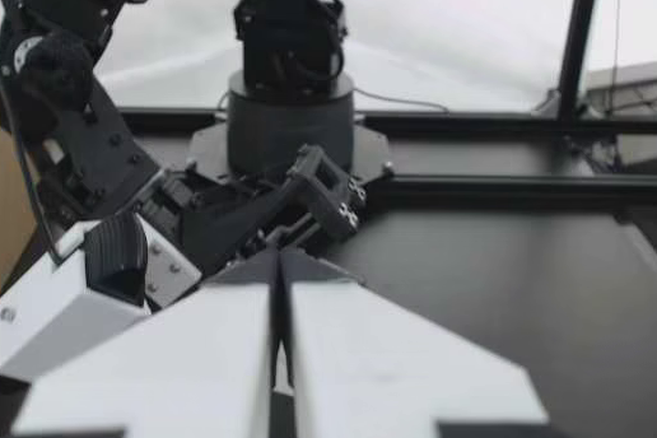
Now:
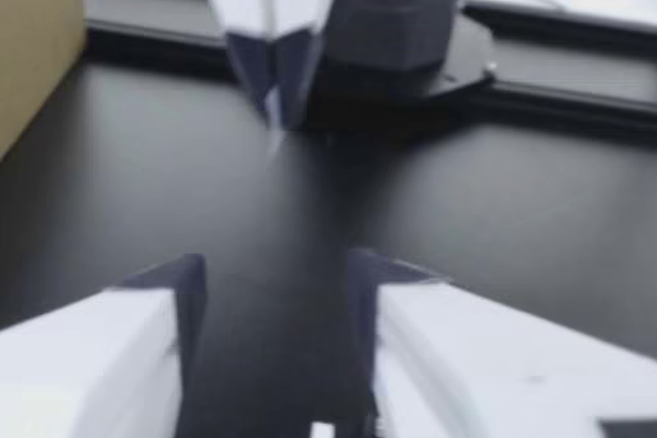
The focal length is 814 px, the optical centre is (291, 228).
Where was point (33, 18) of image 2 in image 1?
[18, 176]
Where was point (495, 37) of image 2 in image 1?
[390, 141]
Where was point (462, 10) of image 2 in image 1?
[362, 122]
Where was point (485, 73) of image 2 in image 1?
[385, 170]
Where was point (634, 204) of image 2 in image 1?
[516, 255]
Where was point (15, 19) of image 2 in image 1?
[5, 179]
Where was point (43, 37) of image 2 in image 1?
[26, 190]
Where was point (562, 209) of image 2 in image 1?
[458, 267]
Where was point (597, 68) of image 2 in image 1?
[480, 153]
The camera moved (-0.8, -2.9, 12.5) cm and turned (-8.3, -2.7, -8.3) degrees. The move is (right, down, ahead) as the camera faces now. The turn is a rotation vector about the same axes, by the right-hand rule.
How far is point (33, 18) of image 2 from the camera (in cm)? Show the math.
Match in image 1: (18, 176)
Lens distortion: small
Corrected for the turn = (18, 176) rotated by (8.3, 2.7, 8.3) degrees = (73, 21)
Disparity in x = 73 - 33 = 40 px
Pixels from centre = 73 - 291 = -218 px
Depth = (focal length * move right - pixels from centre * move ahead) / disparity = (814 * (-0.8) - (-218) * 12.5) / 40 = (-651.2 - (-2725)) / 40 = 2073.8 / 40 = 51.8 cm
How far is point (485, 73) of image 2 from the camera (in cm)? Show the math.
Match in image 1: (385, 170)
Lens distortion: small
Corrected for the turn = (385, 170) rotated by (8.3, 2.7, 8.3) degrees = (443, 67)
Disparity in x = 443 - 485 = -42 px
Pixels from centre = 443 - 291 = 152 px
Depth = (focal length * move right - pixels from centre * move ahead) / disparity = (814 * (-0.8) - 152 * 12.5) / (-42) = (-651.2 - 1900) / (-42) = -2551.2 / (-42) = 60.7 cm
